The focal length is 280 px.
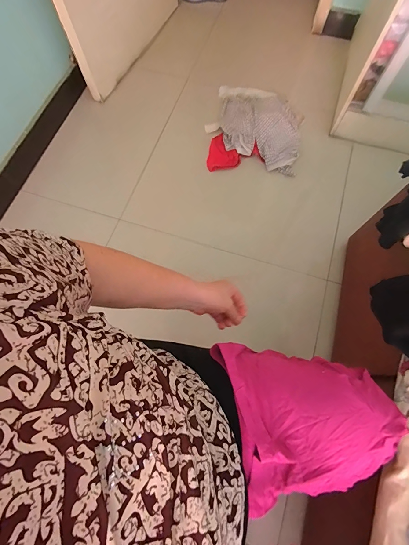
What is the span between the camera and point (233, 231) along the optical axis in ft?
5.122

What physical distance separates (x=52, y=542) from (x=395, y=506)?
475 mm

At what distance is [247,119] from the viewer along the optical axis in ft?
3.616

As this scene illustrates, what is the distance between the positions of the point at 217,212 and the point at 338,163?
0.607 metres

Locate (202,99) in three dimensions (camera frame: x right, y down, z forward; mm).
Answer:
(-11, -782, 1253)

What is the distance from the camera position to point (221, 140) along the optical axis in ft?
3.816

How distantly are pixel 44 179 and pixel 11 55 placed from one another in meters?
0.391

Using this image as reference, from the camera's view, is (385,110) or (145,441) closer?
(145,441)

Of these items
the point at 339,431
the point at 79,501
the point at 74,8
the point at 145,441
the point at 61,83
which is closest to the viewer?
the point at 79,501

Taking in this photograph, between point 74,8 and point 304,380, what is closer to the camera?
point 304,380

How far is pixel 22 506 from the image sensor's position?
0.495 feet

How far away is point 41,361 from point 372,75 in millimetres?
1363

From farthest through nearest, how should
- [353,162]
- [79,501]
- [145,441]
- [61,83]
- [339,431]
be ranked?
[353,162] > [61,83] > [339,431] > [145,441] > [79,501]

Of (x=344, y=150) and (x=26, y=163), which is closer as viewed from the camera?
(x=26, y=163)

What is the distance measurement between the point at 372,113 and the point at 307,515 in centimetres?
136.2

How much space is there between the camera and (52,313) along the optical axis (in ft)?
0.683

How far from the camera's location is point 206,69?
1.427m

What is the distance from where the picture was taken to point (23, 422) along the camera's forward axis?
161mm

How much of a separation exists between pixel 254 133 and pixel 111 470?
1164 mm

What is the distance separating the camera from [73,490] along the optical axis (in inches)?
6.77

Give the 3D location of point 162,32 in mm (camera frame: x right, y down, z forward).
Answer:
(-209, -1191, 1380)

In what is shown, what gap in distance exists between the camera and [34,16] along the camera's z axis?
3.065 feet

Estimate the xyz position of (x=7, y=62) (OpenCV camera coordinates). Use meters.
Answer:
(-0.643, -0.685, 0.906)
